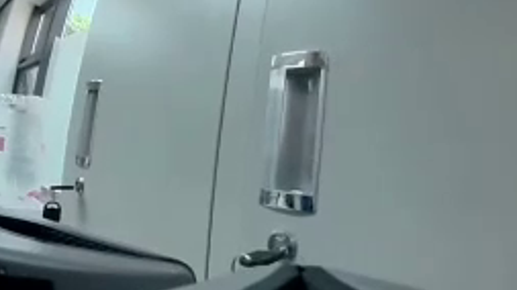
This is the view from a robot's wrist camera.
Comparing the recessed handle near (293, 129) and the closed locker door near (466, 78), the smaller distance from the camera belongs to the closed locker door.
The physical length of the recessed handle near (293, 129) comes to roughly 11 centimeters.
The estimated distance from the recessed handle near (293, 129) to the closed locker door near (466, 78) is 11 centimeters.
